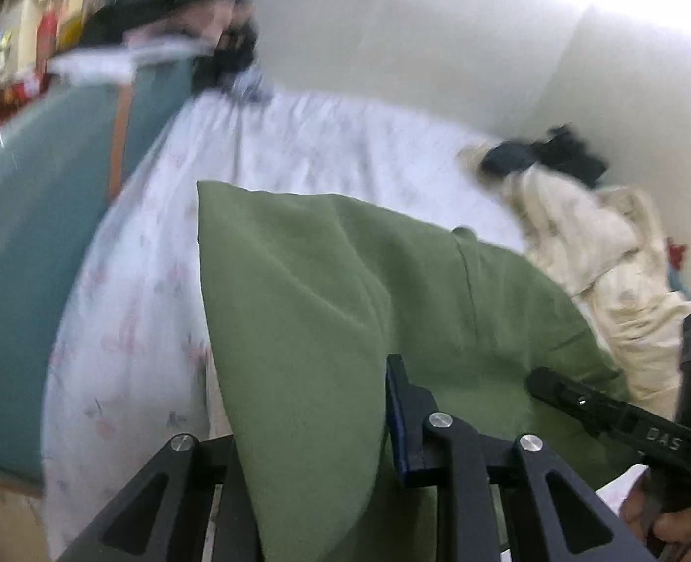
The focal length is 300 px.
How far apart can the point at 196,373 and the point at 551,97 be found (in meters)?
1.681

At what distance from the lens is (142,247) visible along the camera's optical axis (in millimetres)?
311

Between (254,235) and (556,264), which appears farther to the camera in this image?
(556,264)

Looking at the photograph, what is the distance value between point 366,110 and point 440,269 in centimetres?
96.8

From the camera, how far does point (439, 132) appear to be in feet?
3.318

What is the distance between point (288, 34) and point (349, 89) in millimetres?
334

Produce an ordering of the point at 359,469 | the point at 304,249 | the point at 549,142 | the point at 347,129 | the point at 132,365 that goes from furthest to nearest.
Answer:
the point at 549,142
the point at 347,129
the point at 132,365
the point at 304,249
the point at 359,469

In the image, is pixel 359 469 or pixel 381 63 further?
pixel 381 63

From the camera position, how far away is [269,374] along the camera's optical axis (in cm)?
8.2

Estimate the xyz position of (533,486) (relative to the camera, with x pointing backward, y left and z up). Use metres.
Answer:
(-0.046, -0.042, -0.046)

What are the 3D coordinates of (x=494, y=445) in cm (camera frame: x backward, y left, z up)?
(-6.7, -4.1, -4.6)

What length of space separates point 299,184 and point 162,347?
0.370 metres

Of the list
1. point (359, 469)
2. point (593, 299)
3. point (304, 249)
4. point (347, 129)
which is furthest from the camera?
point (347, 129)

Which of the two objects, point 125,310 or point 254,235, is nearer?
point 254,235

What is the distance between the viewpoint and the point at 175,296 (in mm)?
294

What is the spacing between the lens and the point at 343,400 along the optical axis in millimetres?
85

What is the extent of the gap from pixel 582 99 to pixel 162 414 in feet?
5.429

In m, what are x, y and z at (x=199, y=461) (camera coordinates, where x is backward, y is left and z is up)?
(-0.062, 0.039, -0.047)

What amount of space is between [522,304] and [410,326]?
0.081 metres

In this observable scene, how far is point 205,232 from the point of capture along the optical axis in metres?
0.109

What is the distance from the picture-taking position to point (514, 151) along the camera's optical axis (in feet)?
2.560

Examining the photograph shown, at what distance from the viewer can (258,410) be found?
7.5 centimetres

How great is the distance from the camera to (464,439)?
65 millimetres
